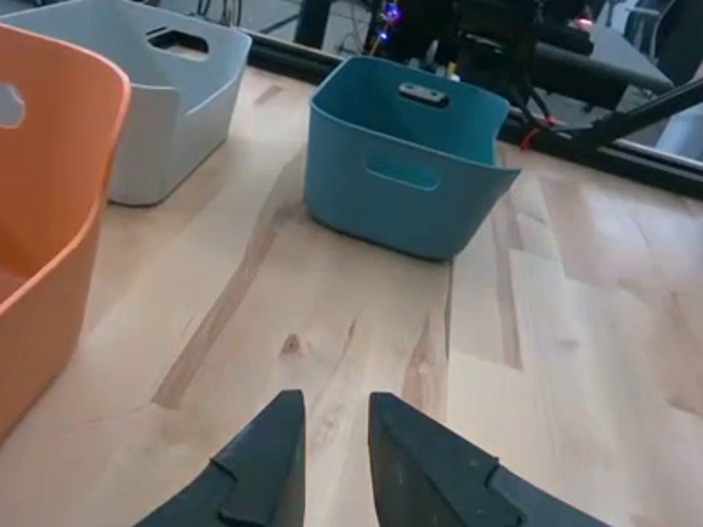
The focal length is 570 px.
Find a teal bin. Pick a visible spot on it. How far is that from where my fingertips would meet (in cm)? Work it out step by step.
Where the fingertips would meet: at (340, 416), depth ~ 11.0 cm
Teal bin: at (409, 182), depth ~ 35.8 cm
Ahead = object depth - fingertip depth = 35.8 - 11.0 = 24.8 cm
Right of the fingertips ~ 6.7 cm
Down from the fingertips ~ -10.5 cm
Distance = sqrt(ahead**2 + right**2 + down**2) = sqrt(24.8**2 + 6.7**2 + (-10.5)**2) = 27.8 cm
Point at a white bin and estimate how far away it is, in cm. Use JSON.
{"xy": [164, 100], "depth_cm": 32.7}
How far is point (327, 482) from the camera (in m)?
0.234
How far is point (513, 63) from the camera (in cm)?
64.3
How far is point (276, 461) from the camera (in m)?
0.075
